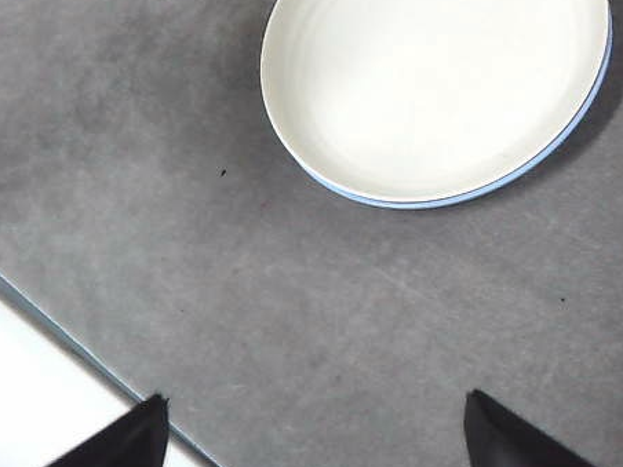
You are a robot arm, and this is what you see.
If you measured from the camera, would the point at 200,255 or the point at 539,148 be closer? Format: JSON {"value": "point at 539,148"}
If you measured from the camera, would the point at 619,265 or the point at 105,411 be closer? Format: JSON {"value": "point at 619,265"}
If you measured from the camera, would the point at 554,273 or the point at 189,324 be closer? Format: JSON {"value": "point at 554,273"}
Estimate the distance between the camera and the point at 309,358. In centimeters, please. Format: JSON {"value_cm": 35.9}
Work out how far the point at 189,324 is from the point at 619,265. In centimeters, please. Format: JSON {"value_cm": 25.2}
